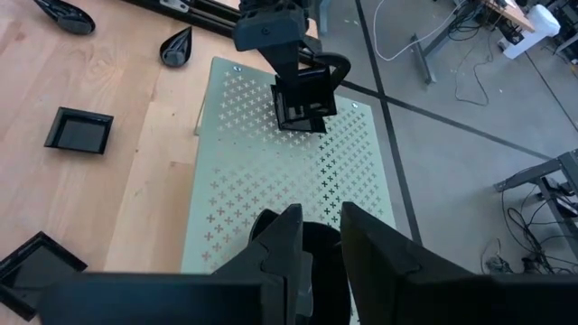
| less depth (the surface at column 555, row 148 vs the surface at column 401, row 54) | The surface at column 401, row 54 |
| distance camera to the surface at column 247, row 153 | 1.0ft |
| front-most of the surface at column 397, row 167, the surface at column 102, row 235 | The surface at column 102, row 235 |
| camera depth of the surface at column 234, row 222 | 0.9ft |
| viewer distance to the surface at column 370, row 15 | 9.5ft |
| the surface at column 370, row 15 → the surface at column 102, row 235 length | 10.4ft |
| the surface at column 401, row 54 to the surface at column 555, row 148 dist | 7.1ft |
